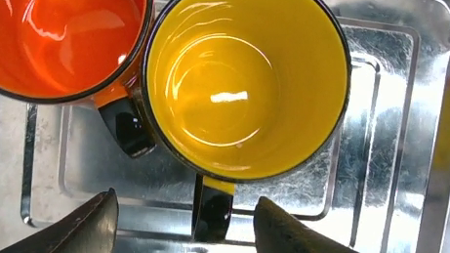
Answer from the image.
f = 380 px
- Which way should the wrist shift in the image, left or right, to go from hovering above the yellow mug located at x=246, y=77 to hovering above the orange mug located at x=44, y=1?
- left
- Going to the yellow mug located at x=246, y=77 after the orange mug located at x=44, y=1, would the gripper head left or right?
- right
- Does the part of the metal tray located at x=3, y=165 fall inside the right half of the frame?
- no
- If the robot shifts sideways to the camera's right, does it go toward or away from the metal tray located at x=3, y=165?
- away from
